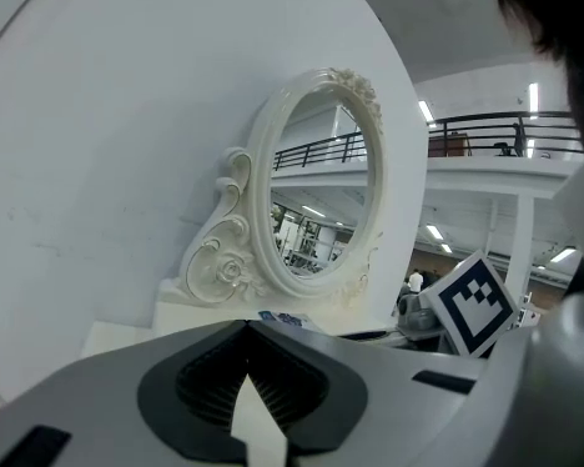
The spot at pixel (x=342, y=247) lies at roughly 67 cm from the camera.
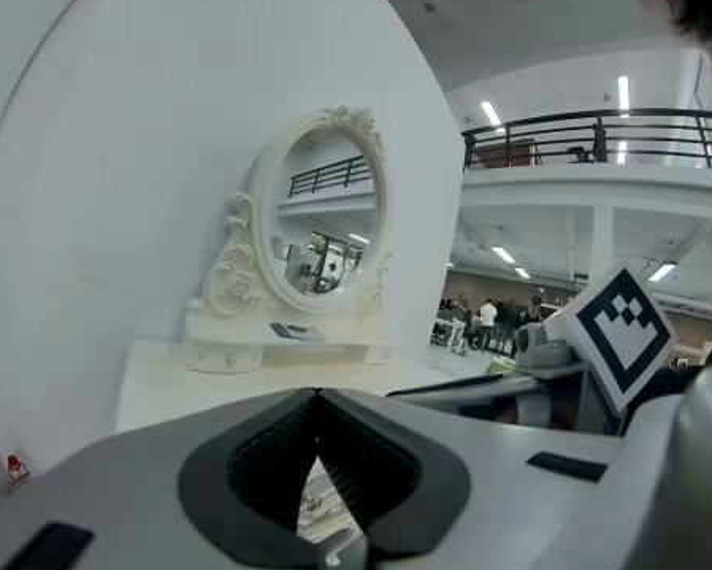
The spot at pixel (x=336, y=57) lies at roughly 66 cm from the camera.
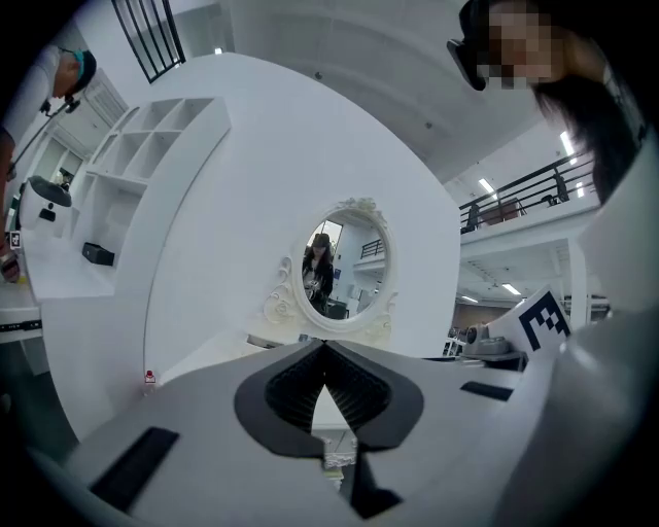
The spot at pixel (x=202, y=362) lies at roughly 34 cm from the camera.
